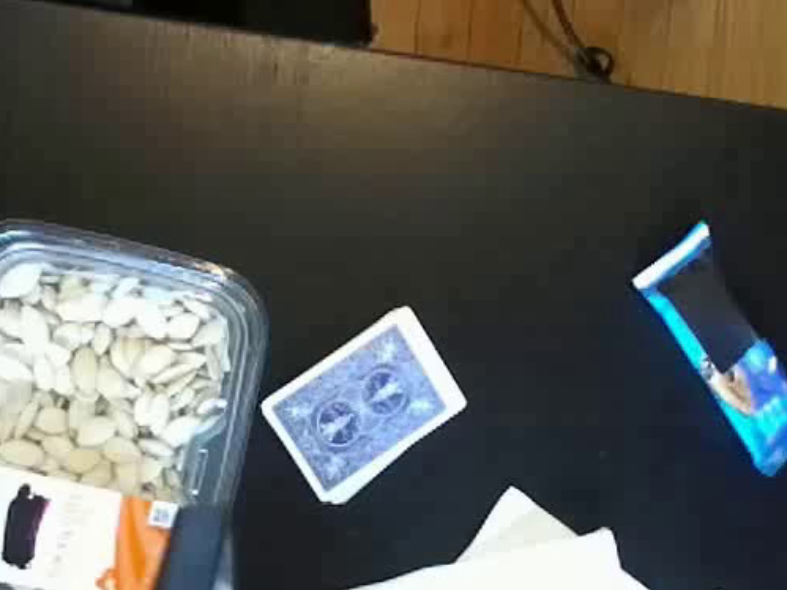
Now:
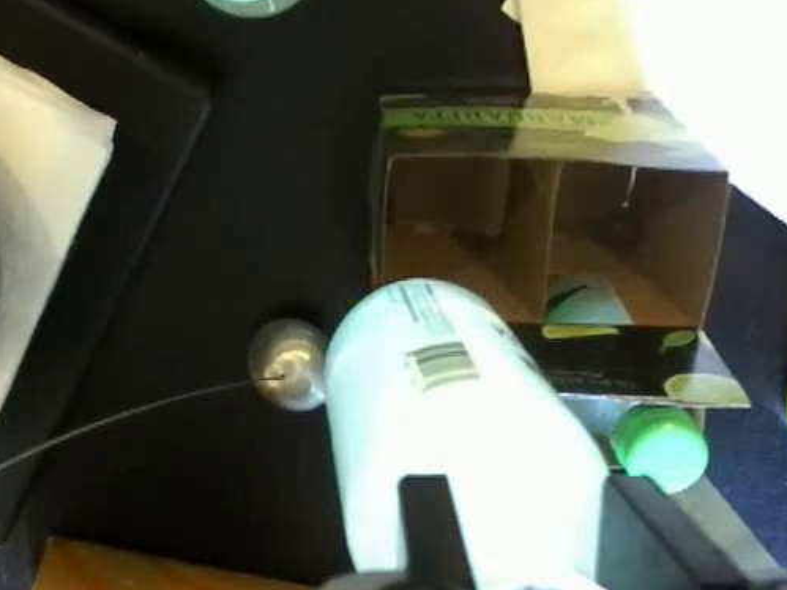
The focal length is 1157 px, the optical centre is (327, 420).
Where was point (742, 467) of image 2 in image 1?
out of view
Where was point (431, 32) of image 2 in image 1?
out of view
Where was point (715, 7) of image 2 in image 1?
out of view
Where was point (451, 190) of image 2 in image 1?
out of view
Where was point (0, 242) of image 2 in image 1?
out of view
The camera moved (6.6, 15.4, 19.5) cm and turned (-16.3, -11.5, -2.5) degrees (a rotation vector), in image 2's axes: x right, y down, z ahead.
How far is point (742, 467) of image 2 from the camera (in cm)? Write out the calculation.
Same point in image 1: out of view, so can't triangulate
Depth ~ 55.0 cm
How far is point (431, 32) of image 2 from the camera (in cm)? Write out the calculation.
Same point in image 1: out of view, so can't triangulate
Depth ~ 45.9 cm
